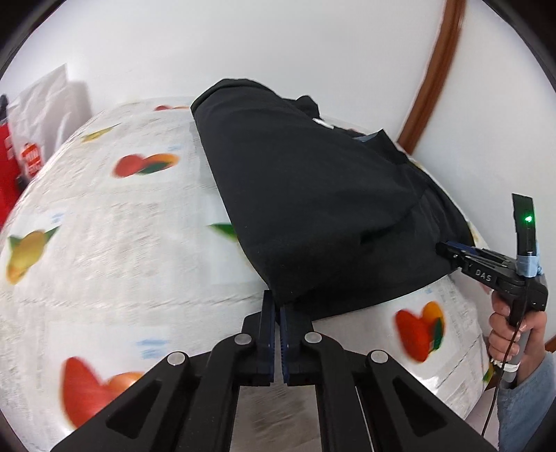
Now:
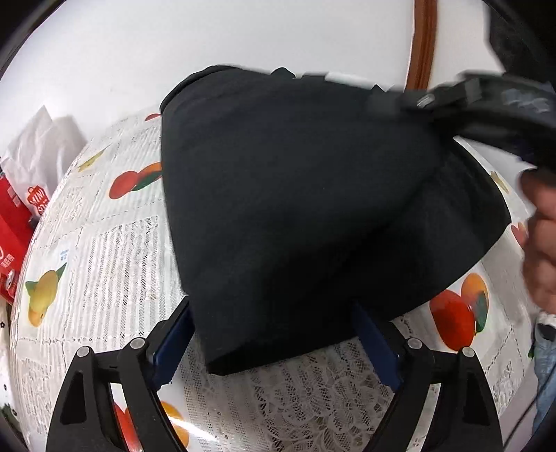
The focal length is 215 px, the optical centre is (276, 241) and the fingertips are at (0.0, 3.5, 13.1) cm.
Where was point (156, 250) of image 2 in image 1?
[160, 233]
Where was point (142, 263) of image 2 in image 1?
[143, 242]
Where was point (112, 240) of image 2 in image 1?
[112, 215]
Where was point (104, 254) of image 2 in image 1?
[102, 227]
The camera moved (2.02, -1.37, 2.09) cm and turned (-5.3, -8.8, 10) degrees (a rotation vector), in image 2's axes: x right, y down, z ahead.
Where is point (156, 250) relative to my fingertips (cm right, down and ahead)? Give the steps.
In image 1: (160, 233)
Lens distortion: large, but it mostly cancels out here
Without the rotation = (160, 233) rotated by (5.3, 8.8, -10) degrees = (198, 231)
Parallax in x = 198 - 156 = 42 px
Pixels from centre = 198 - 276 = -78 px
Depth = (focal length * move right - pixels from centre * move ahead) / parallax = (215 * 2.02 - (-78) * 2.09) / 42 = (434.3 - (-163.02)) / 42 = 597.32 / 42 = 14.2 cm
Right of the camera ≈ -9.0 cm
Down from the camera ≈ 0.7 cm
From the fingertips = (right, down, depth) - fingertips = (-9.0, 0.7, 14.2) - (0.0, 3.5, 13.1) = (-9.0, -2.8, 1.1) cm
Between the fingers? no
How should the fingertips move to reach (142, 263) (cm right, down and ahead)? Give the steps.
In image 1: (143, 242)
Lens distortion: large, but it mostly cancels out here
Without the rotation = (143, 242) rotated by (5.3, 8.8, -10) degrees = (185, 241)
Parallax in x = 185 - 142 = 43 px
Pixels from centre = 185 - 276 = -91 px
Depth = (focal length * move right - pixels from centre * move ahead) / parallax = (215 * 2.02 - (-91) * 2.09) / 43 = (434.3 - (-190.19)) / 43 = 624.49 / 43 = 14.5 cm
Right of the camera ≈ -10.6 cm
Down from the camera ≈ 1.8 cm
From the fingertips = (right, down, depth) - fingertips = (-10.6, 1.8, 14.5) - (0.0, 3.5, 13.1) = (-10.6, -1.7, 1.4) cm
Between the fingers? no
